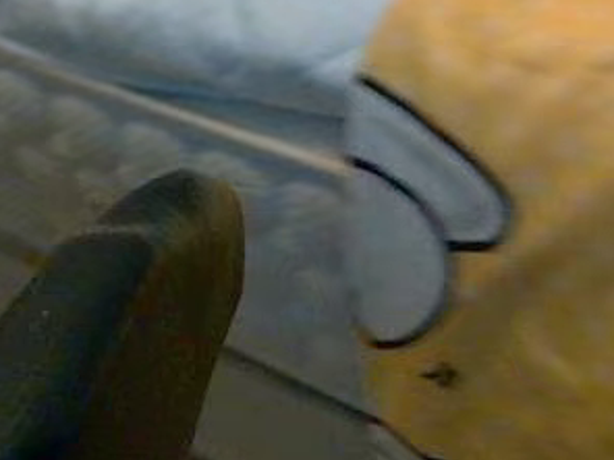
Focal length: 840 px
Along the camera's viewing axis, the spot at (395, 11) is 42.6 cm out.
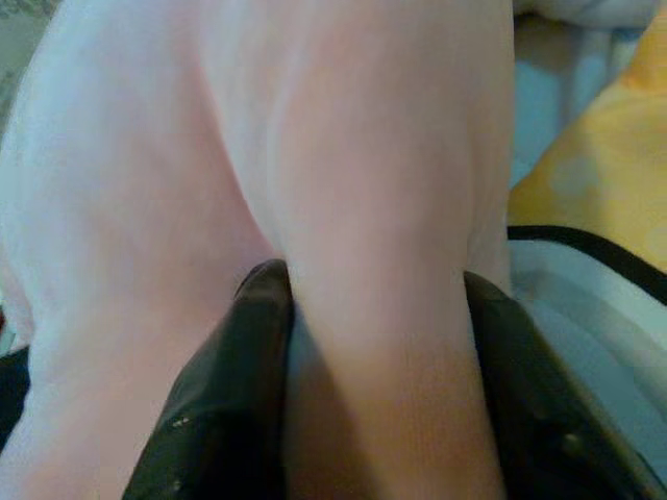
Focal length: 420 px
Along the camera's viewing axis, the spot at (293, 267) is 7.8 cm out.
